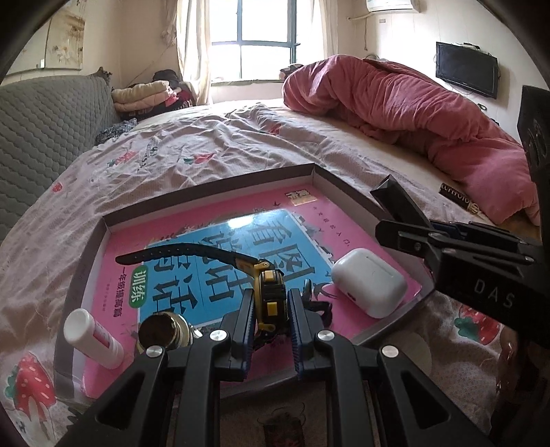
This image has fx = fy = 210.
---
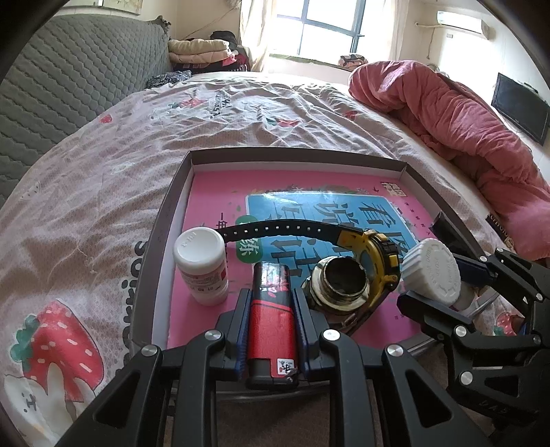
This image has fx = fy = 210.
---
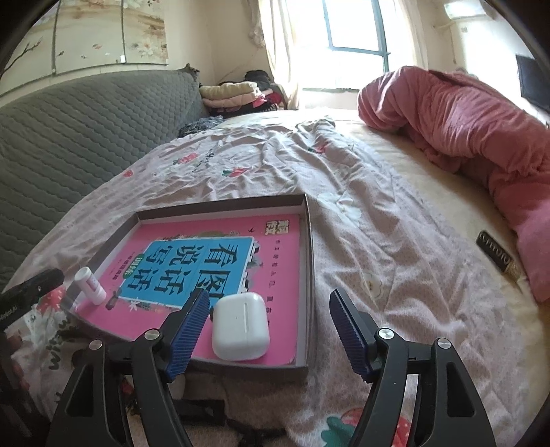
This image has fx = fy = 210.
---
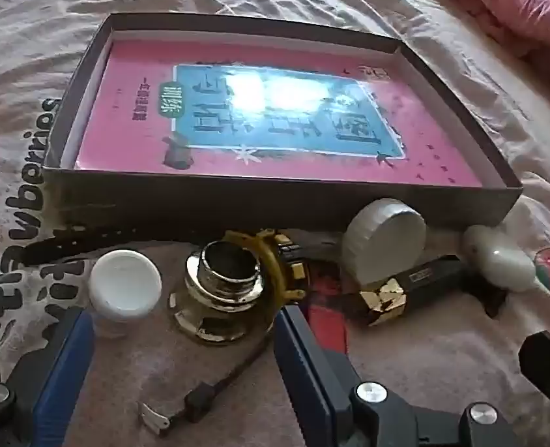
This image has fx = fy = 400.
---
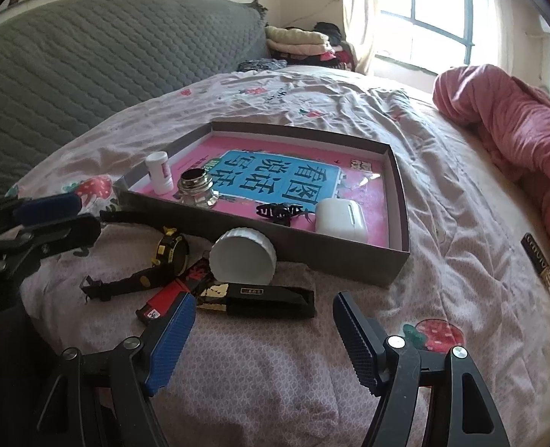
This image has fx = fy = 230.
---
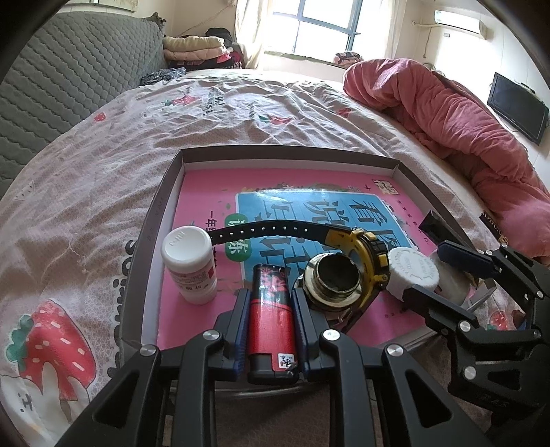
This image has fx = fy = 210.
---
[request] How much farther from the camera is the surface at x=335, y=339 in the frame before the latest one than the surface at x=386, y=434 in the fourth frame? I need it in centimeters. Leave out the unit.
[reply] 7.4
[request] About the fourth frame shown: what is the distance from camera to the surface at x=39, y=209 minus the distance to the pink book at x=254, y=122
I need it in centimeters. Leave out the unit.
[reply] -8.3
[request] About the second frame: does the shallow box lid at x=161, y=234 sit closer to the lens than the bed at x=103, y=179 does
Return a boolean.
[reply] True
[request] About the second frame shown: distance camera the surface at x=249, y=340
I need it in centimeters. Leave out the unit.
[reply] 8.9
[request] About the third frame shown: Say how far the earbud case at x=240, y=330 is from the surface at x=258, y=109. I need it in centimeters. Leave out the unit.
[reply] 189.4
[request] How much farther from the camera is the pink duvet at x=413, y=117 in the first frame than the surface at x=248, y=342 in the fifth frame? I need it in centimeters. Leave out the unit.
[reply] 23.5
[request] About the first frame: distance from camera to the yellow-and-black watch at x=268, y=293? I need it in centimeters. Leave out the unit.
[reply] 10.6
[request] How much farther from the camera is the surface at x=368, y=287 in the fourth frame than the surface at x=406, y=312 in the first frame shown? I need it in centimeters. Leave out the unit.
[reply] 10.3
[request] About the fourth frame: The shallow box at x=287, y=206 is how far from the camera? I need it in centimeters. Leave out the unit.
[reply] 20.6
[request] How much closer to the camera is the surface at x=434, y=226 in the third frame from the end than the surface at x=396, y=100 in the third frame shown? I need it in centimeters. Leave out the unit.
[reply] 26.2
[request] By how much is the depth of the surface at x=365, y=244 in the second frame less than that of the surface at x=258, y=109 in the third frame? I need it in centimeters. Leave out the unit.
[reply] 149.8
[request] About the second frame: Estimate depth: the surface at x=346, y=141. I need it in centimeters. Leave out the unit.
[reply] 35.3
